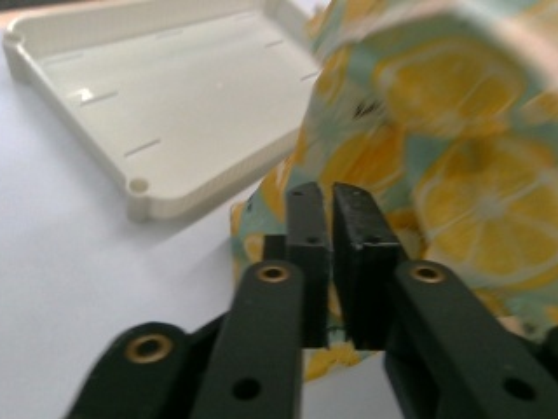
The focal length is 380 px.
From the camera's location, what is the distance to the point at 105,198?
0.293m

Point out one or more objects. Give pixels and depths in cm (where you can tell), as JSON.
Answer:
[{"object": "tray", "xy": [171, 96], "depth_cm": 36.8}, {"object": "bag", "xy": [476, 175]}]

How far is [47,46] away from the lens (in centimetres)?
33.7

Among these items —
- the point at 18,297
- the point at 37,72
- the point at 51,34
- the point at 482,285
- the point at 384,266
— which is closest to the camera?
the point at 384,266

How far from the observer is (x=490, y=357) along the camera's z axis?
0.052 metres

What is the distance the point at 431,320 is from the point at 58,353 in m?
0.243

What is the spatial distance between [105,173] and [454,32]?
27.8cm

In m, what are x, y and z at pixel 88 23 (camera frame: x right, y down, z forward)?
(-0.176, -0.171, 0.351)

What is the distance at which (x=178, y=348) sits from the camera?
58mm

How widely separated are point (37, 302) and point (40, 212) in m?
0.067

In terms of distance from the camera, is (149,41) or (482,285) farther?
(149,41)

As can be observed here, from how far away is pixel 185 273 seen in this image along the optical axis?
11.12 inches

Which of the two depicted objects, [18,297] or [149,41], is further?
[149,41]

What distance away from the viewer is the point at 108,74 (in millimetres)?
355

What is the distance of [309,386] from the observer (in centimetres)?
26.6

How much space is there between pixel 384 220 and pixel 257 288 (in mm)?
37

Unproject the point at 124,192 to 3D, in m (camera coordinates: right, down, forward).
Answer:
(-0.120, -0.013, 0.297)

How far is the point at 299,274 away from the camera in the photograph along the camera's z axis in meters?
0.072
